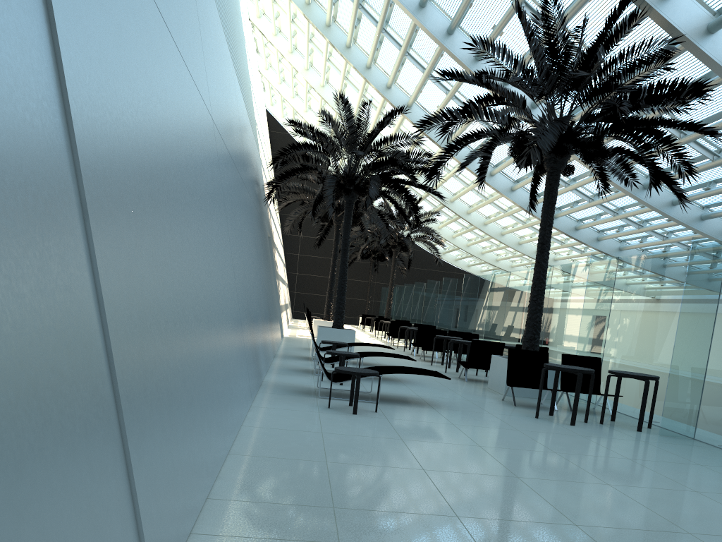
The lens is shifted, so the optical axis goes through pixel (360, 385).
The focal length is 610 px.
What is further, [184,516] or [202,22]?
[202,22]

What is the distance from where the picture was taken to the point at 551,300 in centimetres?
1356

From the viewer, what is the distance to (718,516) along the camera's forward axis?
15.5 feet

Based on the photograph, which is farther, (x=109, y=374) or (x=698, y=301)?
(x=698, y=301)

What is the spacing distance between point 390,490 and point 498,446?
2.37 metres

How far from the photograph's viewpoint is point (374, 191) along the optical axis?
14780 millimetres

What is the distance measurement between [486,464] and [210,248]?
3.16 m

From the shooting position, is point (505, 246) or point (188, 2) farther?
point (505, 246)

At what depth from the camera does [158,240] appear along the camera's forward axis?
11.1 feet

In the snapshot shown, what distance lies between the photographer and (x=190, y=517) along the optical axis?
334 cm

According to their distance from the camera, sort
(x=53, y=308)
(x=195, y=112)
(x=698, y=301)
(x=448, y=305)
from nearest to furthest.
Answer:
(x=53, y=308), (x=195, y=112), (x=698, y=301), (x=448, y=305)

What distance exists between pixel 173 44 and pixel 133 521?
4051mm

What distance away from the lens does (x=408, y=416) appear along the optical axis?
305 inches

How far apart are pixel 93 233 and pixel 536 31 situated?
1001 centimetres

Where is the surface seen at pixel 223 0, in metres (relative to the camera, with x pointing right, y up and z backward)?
(-2.55, 7.12, -11.38)

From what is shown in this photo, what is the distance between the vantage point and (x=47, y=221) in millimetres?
1940

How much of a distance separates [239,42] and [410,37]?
5035mm

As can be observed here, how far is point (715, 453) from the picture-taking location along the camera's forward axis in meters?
7.45

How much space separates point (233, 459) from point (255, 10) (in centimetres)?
2763

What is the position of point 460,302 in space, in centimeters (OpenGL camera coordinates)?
(344, 288, -2136)

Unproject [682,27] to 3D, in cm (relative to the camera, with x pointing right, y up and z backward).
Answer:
(544, 605, -1039)

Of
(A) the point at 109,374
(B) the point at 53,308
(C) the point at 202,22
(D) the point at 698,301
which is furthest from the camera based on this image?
(D) the point at 698,301

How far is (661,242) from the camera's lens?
2054 centimetres
